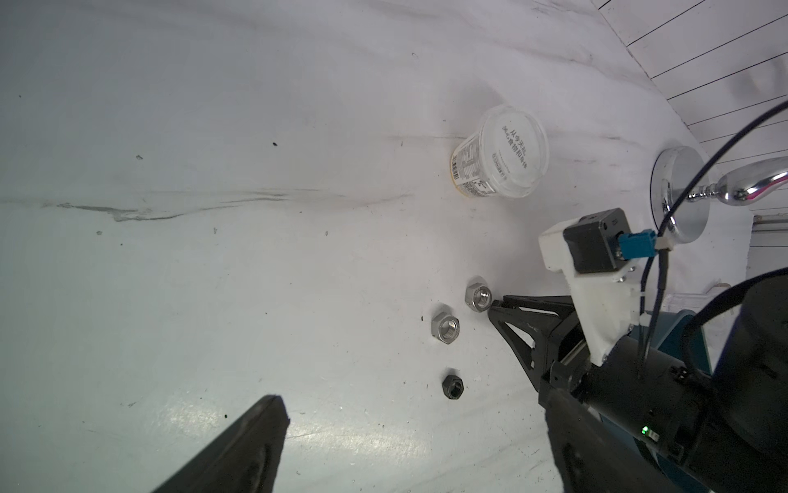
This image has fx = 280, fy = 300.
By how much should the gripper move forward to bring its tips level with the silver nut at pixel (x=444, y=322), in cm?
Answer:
14.1 cm
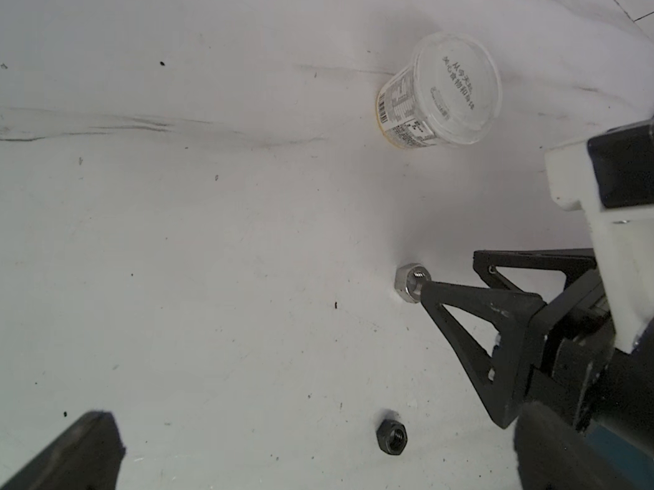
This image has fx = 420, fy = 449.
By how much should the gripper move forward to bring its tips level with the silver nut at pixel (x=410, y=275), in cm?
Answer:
18.1 cm
